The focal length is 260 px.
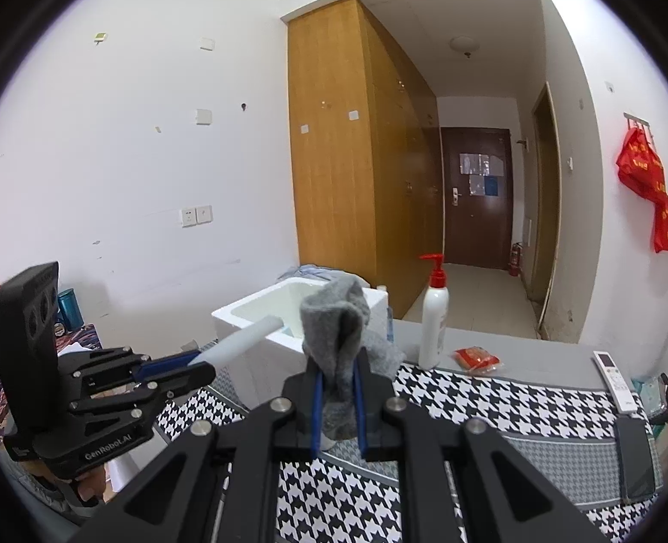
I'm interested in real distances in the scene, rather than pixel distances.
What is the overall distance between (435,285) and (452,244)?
141.96 inches

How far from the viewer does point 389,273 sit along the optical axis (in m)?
1.808

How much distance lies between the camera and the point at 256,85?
129.7 cm

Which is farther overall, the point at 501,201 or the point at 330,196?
the point at 501,201

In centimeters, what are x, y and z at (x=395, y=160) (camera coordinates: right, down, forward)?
(42.7, -79.0, 170.7)

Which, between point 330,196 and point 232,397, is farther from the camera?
point 330,196

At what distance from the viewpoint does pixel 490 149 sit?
2918 millimetres

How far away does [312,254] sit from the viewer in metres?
1.812

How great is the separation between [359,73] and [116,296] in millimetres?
1731

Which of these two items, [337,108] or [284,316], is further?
[337,108]

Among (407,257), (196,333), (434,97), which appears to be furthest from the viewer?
(434,97)

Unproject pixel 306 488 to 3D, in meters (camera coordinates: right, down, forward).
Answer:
(-0.032, 0.244, 0.222)

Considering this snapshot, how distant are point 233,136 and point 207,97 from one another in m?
0.292

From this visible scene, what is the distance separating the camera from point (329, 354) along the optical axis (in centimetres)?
9.5

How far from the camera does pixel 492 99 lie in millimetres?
2639

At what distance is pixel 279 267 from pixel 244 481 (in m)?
1.708

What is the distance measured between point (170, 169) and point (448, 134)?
358.4 centimetres

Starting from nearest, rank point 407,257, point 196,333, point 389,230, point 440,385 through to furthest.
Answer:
point 440,385
point 196,333
point 389,230
point 407,257

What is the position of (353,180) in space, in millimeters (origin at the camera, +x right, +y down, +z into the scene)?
(112, -540, 1499)

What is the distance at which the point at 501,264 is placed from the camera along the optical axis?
3270 mm

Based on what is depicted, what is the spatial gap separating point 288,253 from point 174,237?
835 mm

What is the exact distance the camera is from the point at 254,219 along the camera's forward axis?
4.879ft

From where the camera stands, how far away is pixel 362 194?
4.914 feet
